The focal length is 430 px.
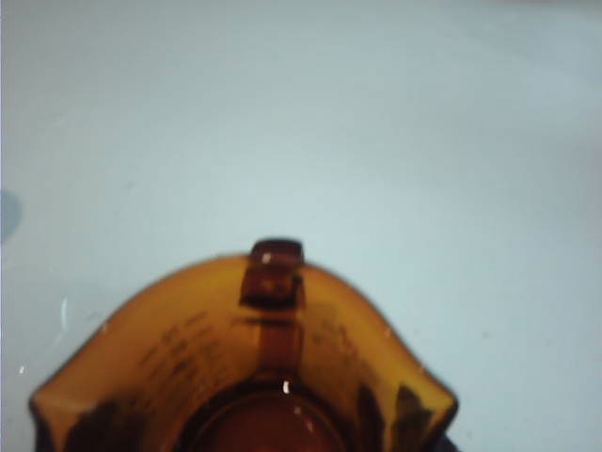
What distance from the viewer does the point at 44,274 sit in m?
0.16

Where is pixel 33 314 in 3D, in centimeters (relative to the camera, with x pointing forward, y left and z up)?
(15.0, 9.5, -3.2)

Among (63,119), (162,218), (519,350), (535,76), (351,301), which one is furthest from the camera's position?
(535,76)

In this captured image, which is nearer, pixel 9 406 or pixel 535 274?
pixel 9 406

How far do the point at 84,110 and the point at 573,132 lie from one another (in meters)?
0.26

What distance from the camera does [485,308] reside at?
0.491ft

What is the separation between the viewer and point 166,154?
20.9 cm

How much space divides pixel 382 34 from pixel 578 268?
0.667 ft

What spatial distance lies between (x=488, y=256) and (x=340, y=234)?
5.7 cm

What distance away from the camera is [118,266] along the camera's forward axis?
0.16m

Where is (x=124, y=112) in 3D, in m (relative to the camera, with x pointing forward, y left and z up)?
(0.235, 0.099, 0.061)

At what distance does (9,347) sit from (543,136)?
243 millimetres

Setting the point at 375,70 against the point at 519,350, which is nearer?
the point at 519,350

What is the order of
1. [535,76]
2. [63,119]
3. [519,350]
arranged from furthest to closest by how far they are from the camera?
[535,76]
[63,119]
[519,350]

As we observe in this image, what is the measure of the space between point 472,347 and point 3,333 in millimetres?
157

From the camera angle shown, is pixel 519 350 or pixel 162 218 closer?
pixel 519 350

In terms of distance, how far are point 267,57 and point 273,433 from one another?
23.8 cm

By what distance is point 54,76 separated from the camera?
0.26 m

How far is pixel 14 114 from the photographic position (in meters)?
0.23

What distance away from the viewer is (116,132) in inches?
8.77

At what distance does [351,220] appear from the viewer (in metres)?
0.18

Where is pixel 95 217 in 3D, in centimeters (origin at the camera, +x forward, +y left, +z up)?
(18.2, 8.9, 0.3)

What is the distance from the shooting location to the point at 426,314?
14.8 centimetres
